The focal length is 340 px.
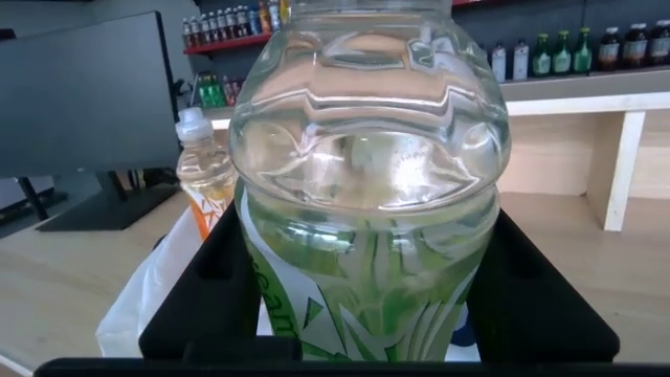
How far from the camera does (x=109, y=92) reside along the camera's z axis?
681 millimetres

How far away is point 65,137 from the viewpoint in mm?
729

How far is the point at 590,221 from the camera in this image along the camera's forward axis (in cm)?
48.4

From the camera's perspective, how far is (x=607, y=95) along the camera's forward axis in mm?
406

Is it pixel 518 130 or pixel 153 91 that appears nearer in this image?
pixel 518 130

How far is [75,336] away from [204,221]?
22.0cm

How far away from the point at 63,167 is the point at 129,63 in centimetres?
29.9

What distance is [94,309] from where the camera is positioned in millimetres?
476

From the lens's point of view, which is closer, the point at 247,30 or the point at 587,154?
the point at 587,154

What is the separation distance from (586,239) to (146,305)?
0.563m

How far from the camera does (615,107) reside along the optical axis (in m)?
0.404

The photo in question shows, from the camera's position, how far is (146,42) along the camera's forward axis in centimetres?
63.2

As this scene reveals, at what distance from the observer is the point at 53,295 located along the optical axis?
522mm

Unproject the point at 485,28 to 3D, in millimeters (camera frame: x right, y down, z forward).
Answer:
(822, -870, 1847)

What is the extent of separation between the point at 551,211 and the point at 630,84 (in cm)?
19.7

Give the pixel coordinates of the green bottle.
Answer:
(373, 209)

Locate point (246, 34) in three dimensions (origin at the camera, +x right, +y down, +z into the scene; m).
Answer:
(-0.547, -0.969, 2.132)

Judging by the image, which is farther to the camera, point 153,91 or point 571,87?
point 153,91
